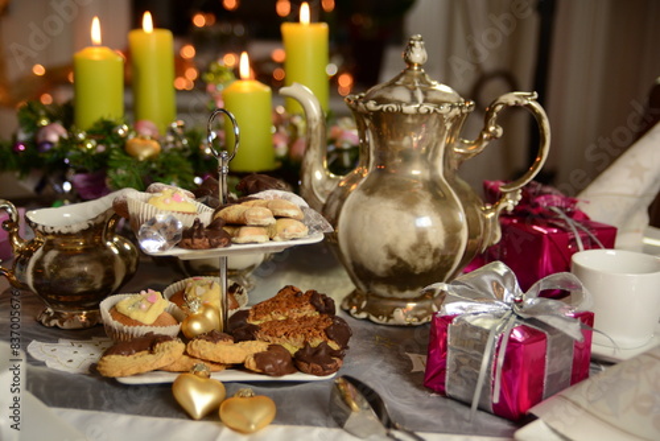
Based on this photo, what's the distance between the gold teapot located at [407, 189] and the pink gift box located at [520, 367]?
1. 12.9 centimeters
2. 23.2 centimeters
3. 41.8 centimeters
2
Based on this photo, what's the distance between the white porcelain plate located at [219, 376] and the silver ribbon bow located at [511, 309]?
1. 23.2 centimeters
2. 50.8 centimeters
1
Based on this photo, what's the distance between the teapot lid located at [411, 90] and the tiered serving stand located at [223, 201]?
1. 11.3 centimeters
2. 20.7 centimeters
2
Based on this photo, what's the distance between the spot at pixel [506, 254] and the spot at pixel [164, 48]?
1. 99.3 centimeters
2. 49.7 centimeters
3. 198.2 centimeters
2
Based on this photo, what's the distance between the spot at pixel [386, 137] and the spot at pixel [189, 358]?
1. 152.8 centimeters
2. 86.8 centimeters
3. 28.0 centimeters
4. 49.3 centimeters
3
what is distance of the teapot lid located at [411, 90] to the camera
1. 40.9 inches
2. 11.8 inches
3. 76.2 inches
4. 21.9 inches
1
